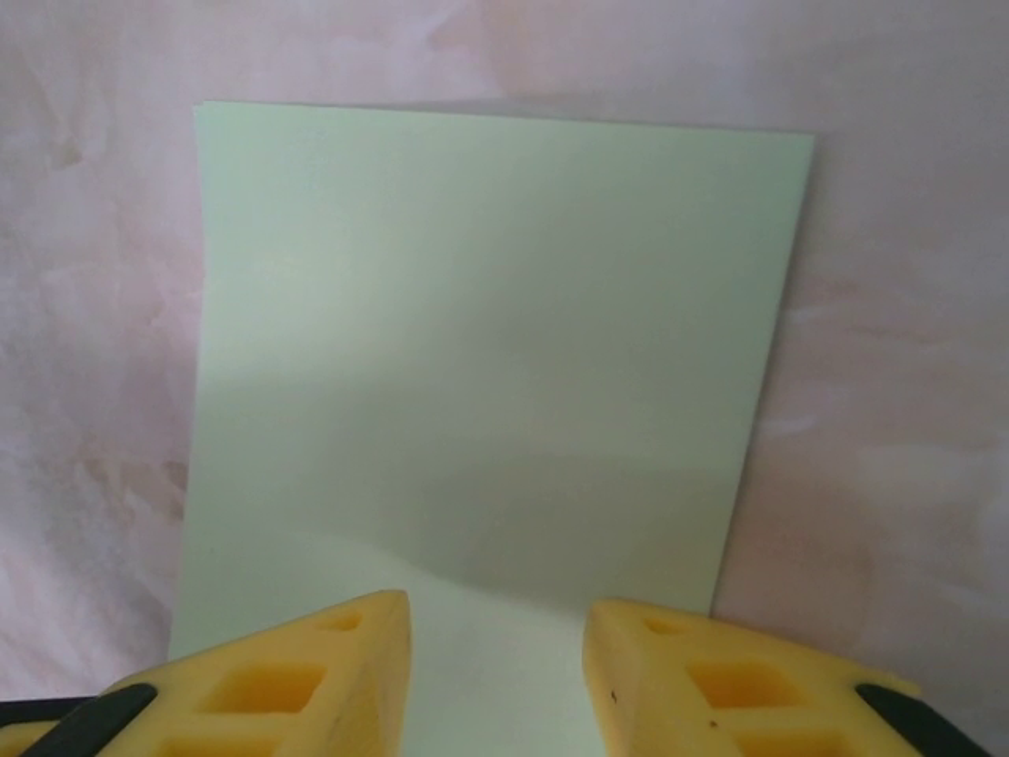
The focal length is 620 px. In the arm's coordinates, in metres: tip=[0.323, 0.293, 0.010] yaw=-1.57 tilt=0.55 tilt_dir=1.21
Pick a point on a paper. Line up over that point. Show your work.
Paper: pixel (484, 346)
Going straight down, the gripper lands at: (517, 610)
Offset right in the image ≈ -0.005 m
Offset up in the image ≈ 0.041 m
Image right, in the arm's axes = (cos(yaw), sin(yaw)) = (cos(-1.57), sin(-1.57)) = (0.001, -1.000)
Image up, in the arm's axes = (-sin(yaw), cos(yaw)) = (1.000, 0.001)
Move = offset right × image right + offset up × image up = -0.005 × (0.001, -1.000) + 0.041 × (1.000, 0.001) = (0.041, 0.005) m
New position = tip + move = (0.323, 0.293) + (0.041, 0.005) = (0.364, 0.298) m
Length of the move = √(0.041² + 0.005²) = 0.041 m
Lined up to begin with (within 0.02 m)? 0.041 ≥ 0.02, so no
